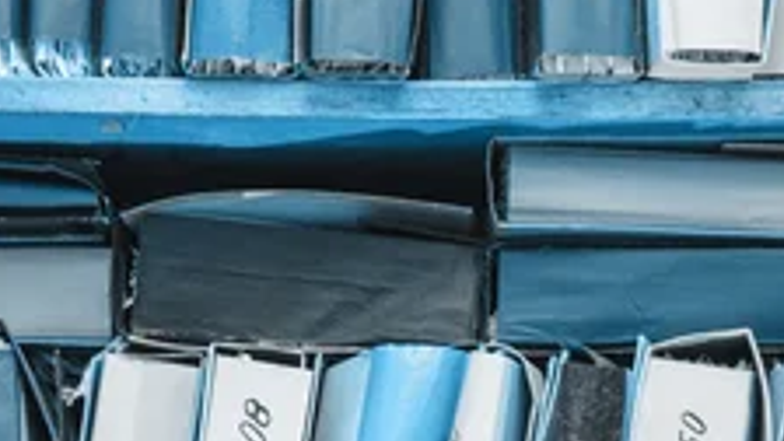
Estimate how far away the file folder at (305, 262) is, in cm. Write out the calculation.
Opposite edges: (129, 274), (489, 274)
Actual size: about 27.0 cm
Size in the image = 489 - 129 = 360 px
Focal length: about 1730 px
Depth = focal length * actual size / size in the image = 1730 * 27.0 / 360 = 129.8 cm
